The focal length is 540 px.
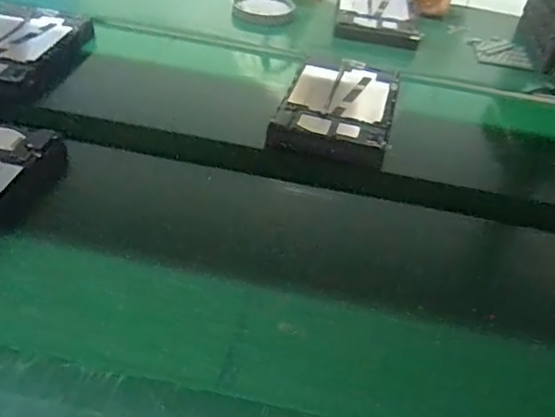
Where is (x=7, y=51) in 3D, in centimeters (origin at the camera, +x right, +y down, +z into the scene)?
(-38.9, -22.6, 79.0)

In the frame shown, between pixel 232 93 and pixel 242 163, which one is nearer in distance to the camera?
pixel 242 163

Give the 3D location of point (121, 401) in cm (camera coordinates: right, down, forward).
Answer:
(-11.9, 14.7, 41.2)

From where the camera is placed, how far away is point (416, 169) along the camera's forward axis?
130.6cm

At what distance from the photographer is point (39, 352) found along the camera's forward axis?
17.17 inches

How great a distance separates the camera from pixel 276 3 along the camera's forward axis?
101.8cm

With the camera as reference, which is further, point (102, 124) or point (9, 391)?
point (102, 124)

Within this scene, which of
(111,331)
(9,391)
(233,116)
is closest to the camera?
(9,391)

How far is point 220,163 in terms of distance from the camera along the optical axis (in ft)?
2.36

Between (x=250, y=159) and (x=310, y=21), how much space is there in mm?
548

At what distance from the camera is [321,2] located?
1133 mm

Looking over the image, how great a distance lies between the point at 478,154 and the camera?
3.901 feet

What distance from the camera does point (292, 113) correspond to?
2.383 feet

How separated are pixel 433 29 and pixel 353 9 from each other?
6.30 inches

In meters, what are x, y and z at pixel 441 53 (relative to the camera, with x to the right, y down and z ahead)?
(0.328, -0.309, 1.093)

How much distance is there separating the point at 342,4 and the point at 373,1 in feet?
0.20

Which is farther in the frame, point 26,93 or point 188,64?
point 188,64

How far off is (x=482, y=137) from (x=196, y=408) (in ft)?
3.18

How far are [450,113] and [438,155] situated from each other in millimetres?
97

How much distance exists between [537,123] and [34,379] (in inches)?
40.09

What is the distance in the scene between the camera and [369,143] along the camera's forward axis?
67.8cm

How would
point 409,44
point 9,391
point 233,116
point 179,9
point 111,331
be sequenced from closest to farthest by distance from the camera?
point 9,391 < point 111,331 < point 409,44 < point 233,116 < point 179,9

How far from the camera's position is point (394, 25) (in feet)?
3.28
